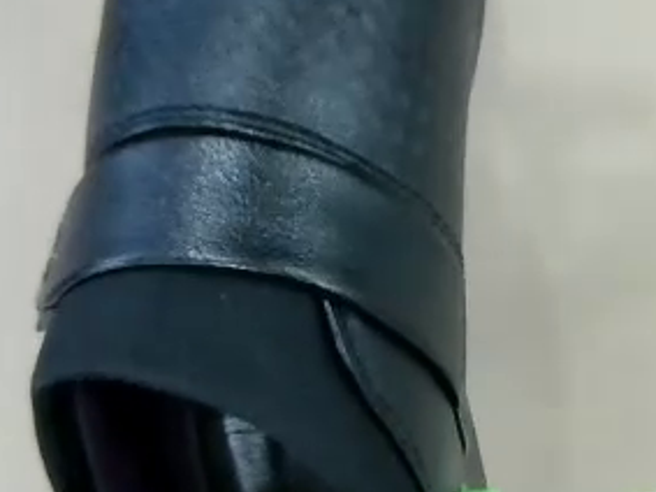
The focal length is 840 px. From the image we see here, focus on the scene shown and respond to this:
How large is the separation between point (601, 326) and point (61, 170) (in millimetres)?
232

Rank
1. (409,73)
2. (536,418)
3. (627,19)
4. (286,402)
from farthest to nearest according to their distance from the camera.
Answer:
(536,418) → (627,19) → (409,73) → (286,402)

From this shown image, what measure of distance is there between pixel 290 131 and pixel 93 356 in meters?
0.044

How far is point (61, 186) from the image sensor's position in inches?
13.74

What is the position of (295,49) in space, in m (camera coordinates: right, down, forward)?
(-0.006, -0.031, 0.133)

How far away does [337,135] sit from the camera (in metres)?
0.129

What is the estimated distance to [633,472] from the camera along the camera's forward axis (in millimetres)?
319

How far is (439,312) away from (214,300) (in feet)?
0.125

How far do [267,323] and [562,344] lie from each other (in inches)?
9.00

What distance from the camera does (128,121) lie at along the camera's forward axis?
13.2cm

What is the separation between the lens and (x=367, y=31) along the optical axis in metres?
0.136

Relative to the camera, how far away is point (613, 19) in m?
0.298

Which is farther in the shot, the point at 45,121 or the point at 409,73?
the point at 45,121

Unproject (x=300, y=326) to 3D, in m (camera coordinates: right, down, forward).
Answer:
(-0.004, 0.011, 0.116)

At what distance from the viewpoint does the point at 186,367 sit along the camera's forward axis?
109 millimetres

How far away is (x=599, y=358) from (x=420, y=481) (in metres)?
0.218

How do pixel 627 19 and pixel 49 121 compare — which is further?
pixel 49 121

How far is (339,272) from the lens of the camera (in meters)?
0.120

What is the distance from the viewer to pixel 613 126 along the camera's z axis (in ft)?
0.997

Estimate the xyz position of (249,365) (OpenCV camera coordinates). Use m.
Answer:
(-0.011, 0.016, 0.111)

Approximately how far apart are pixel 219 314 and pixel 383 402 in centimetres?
2.6

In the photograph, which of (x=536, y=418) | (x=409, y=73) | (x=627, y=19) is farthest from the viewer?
(x=536, y=418)
